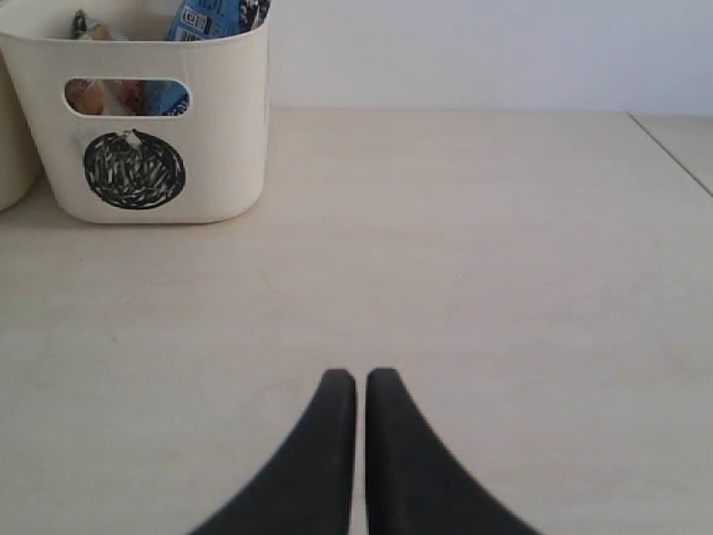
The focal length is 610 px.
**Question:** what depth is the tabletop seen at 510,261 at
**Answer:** About 457mm

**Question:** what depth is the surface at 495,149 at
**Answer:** About 603mm

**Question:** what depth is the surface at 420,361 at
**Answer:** About 373mm

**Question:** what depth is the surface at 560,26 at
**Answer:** About 616mm

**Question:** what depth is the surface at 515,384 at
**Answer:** About 361mm

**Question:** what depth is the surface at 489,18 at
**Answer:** About 607mm

